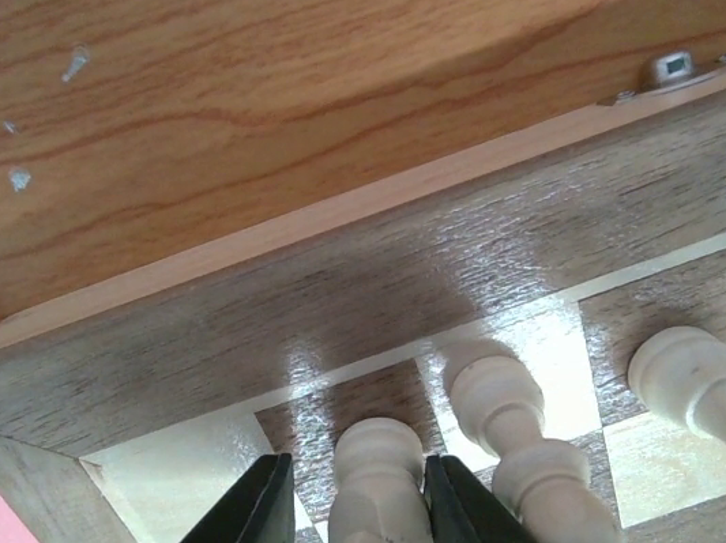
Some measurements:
Question: Find the distance between point column 555, row 241 and the camera.
Answer: roughly 0.089m

Question: So how far is point column 555, row 241 from point column 518, row 369?
Answer: roughly 0.023m

Question: At what distance from the camera does point column 644, row 338 appear?
Answer: roughly 0.098m

Question: Please estimate how far point column 644, row 338 lies from point column 187, row 127.
Answer: roughly 0.094m

